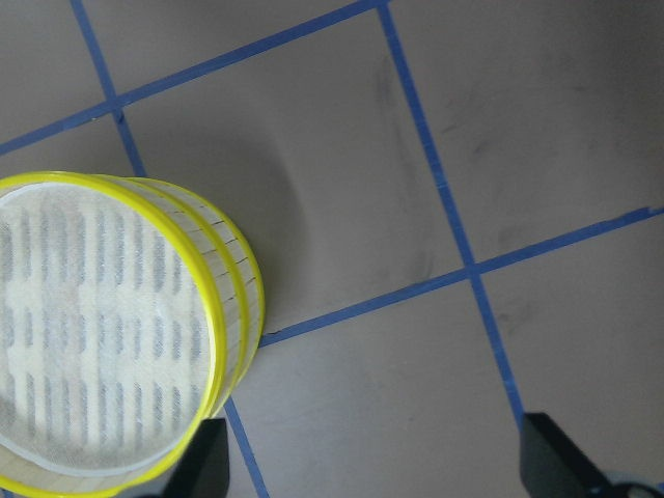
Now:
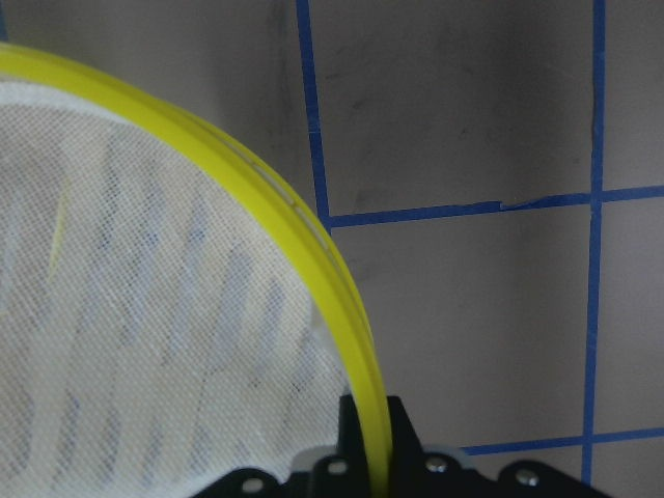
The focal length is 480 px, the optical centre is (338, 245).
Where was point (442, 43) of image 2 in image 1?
[547, 70]
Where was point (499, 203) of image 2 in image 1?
[648, 209]
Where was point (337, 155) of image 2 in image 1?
[469, 202]
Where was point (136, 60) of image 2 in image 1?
[263, 164]
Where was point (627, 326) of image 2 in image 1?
out of view
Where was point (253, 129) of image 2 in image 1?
[383, 198]
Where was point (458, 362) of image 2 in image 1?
[647, 384]
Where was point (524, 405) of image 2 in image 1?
out of view
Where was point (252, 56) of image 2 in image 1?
[368, 132]
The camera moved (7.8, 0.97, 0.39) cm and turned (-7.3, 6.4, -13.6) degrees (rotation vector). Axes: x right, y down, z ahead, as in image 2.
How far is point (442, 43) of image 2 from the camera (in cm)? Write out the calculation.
In image 1: (547, 70)
Lens distortion: small
With the camera's turn undone = (547, 70) rotated by (7.3, -6.4, 13.6) degrees = (537, 57)
Disparity in x = 537 - 442 = 95 px
Pixels from centre = 537 - 338 = 199 px
Depth = (focal length * move right - pixels from centre * move ahead) / disparity = (480 * 7.8 - 199 * 0.39) / 95 = (3744 - 77.61) / 95 = 3666.39 / 95 = 38.6 cm
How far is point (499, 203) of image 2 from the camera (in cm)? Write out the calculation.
In image 1: (648, 209)
Lens distortion: small
With the camera's turn undone = (648, 209) rotated by (7.3, -6.4, 13.6) degrees = (586, 216)
Disparity in x = 586 - 499 = 87 px
Pixels from centre = 586 - 338 = 248 px
Depth = (focal length * move right - pixels from centre * move ahead) / disparity = (480 * 7.8 - 248 * 0.39) / 87 = (3744 - 96.72) / 87 = 3647.28 / 87 = 41.9 cm
